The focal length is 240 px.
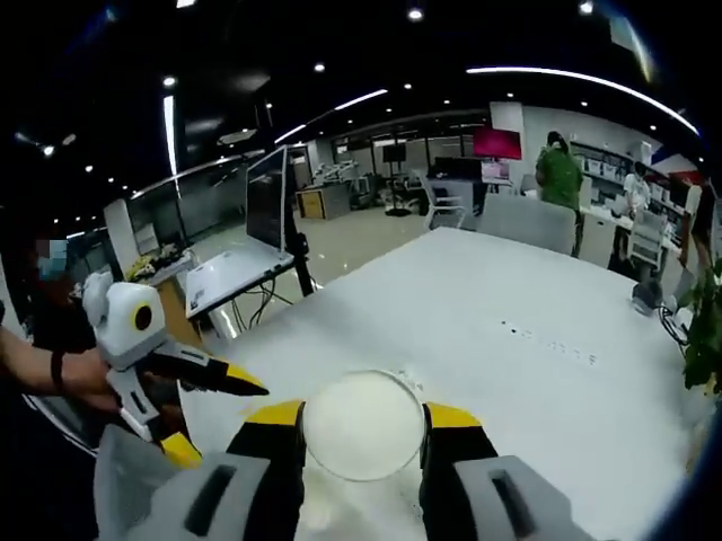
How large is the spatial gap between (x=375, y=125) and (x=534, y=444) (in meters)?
5.924

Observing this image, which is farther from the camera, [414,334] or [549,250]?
[549,250]

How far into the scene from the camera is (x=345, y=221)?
433.6 cm

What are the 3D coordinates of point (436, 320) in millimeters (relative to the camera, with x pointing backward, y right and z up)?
(-501, 163, -69)

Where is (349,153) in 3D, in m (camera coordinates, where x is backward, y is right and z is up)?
(-5.088, -0.308, 3.292)

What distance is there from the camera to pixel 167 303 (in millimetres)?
1301

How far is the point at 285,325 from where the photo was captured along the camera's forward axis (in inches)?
22.03

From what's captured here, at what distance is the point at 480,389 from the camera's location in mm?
328

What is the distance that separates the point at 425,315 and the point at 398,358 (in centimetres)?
14.5

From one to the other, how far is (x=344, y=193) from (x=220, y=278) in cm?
466.9

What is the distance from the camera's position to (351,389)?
9.6cm

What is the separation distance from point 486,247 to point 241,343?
0.888 metres

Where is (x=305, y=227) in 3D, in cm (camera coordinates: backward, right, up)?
(-442.6, -110.4, 121.2)

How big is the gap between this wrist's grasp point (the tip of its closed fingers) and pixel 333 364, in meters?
0.322

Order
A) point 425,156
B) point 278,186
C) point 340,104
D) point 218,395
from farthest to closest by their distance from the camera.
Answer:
point 425,156 > point 340,104 > point 278,186 > point 218,395

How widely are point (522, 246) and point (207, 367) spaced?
3.448 feet

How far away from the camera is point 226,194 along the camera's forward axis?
15.333 ft

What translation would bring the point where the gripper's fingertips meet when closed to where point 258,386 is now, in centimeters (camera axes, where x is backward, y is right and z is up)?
(-8.9, -11.9, -4.6)

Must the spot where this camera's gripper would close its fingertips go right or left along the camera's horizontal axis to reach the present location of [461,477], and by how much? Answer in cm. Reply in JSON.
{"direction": "right", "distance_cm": 1.7}

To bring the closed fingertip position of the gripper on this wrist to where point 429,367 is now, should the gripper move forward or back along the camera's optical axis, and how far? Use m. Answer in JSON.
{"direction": "forward", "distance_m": 0.263}

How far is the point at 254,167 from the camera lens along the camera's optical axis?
576mm

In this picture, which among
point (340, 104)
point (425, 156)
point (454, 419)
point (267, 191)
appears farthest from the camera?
point (425, 156)

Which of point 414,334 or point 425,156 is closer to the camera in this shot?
point 414,334

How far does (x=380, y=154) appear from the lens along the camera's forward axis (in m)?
4.750

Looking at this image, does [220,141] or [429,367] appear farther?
[220,141]

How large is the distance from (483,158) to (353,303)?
261.1 cm

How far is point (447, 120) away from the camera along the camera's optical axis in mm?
3775
